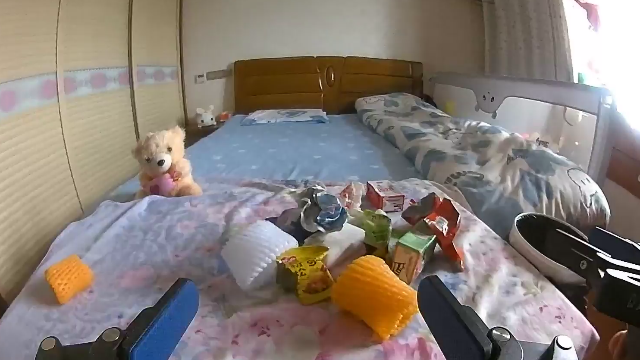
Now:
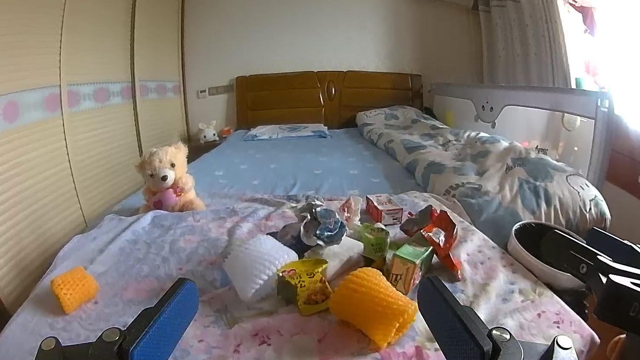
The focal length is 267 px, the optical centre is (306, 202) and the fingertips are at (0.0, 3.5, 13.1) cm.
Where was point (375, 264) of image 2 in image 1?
[378, 251]
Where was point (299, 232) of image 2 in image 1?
[299, 218]
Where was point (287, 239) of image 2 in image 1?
[286, 224]
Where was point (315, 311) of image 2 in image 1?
[316, 301]
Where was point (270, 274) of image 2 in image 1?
[269, 261]
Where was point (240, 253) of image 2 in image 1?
[238, 240]
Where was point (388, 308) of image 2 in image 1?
[391, 298]
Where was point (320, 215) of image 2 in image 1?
[321, 201]
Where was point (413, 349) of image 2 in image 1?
[416, 341]
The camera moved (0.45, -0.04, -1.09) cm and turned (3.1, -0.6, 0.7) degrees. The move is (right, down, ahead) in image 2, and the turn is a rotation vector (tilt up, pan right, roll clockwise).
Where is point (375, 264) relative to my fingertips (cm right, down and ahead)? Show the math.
Same point in image 1: (378, 251)
Lens distortion: small
With the camera's turn undone = (378, 251) rotated by (-3.1, 0.6, -0.7) degrees = (383, 265)
Parallax in x = 383 - 375 = 8 px, too small to triangulate
Estimated depth ≈ 31.7 cm
Right of the camera ≈ 8.6 cm
Down from the camera ≈ 7.7 cm
Offset = (right, down, depth) - fingertips = (8.6, 7.7, 31.7) - (0.0, 3.5, 13.1) = (8.6, 4.2, 18.6) cm
Is that point where the fingertips would close? no
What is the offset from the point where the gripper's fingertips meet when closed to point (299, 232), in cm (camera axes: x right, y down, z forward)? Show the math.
Same point in image 1: (299, 218)
Lens distortion: small
With the camera's turn undone = (299, 218) rotated by (-3.1, 0.6, -0.7) degrees = (302, 233)
Parallax in x = 302 - 299 = 3 px, too small to triangulate
Estimated depth ≈ 37.5 cm
Right of the camera = (x - centre x) × depth / focal length = (299 - 306) × 37.5 / 267 = -1.0 cm
Down from the camera = (y - centre y) × depth / focal length = (232 - 202) × 37.5 / 267 = 4.2 cm
Offset = (right, down, depth) - fingertips = (-1.0, 4.2, 37.5) - (0.0, 3.5, 13.1) = (-1.0, 0.7, 24.4) cm
Is that point where the fingertips would close? no
